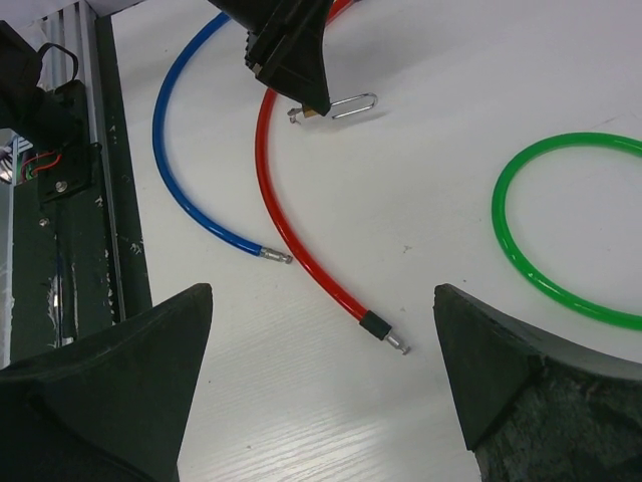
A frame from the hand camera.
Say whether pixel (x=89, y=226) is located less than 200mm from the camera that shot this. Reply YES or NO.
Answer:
NO
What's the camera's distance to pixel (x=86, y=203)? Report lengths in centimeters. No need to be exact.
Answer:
48cm
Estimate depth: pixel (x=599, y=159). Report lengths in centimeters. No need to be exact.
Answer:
38cm
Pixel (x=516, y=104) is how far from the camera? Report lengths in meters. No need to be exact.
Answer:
0.42m
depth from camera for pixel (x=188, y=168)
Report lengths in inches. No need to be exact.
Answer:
19in
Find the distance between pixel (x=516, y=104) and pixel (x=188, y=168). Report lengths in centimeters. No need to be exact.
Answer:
38cm
